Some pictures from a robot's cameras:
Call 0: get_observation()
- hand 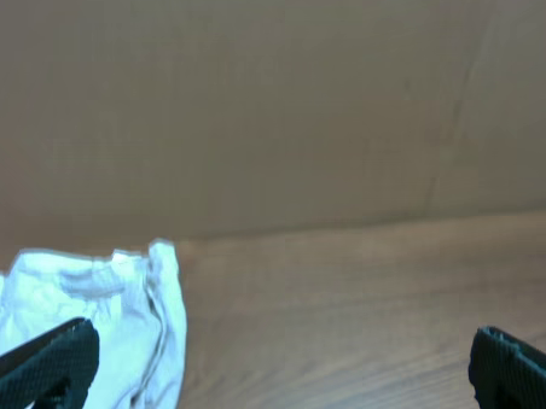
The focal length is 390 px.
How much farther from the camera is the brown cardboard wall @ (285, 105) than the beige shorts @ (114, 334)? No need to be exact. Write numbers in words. eight centimetres
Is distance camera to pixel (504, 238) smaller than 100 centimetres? yes
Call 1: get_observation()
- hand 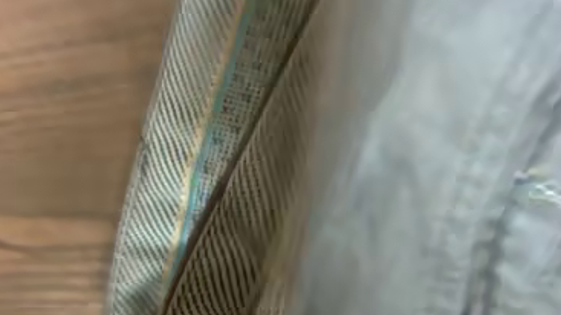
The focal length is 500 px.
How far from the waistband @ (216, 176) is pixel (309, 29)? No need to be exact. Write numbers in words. five centimetres
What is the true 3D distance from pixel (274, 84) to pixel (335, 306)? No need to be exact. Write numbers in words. eight centimetres
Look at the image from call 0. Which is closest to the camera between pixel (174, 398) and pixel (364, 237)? pixel (174, 398)
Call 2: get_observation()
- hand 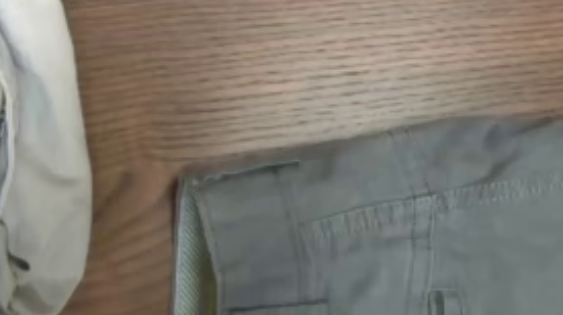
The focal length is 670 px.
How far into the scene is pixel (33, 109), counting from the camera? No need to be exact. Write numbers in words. thirty-one centimetres
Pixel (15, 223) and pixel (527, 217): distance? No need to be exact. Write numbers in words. twenty-six centimetres
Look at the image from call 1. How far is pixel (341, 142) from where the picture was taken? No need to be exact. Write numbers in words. seventeen centimetres
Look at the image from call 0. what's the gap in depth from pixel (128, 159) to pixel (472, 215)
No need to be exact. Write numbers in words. seventeen centimetres
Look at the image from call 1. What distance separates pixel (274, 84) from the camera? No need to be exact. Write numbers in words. sixteen centimetres
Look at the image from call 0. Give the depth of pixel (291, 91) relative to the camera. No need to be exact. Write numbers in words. fifty-five centimetres
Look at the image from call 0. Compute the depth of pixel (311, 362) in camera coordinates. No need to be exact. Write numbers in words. fifty centimetres
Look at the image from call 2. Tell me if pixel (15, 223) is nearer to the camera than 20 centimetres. no
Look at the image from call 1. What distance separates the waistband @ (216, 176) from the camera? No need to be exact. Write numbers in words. sixteen centimetres
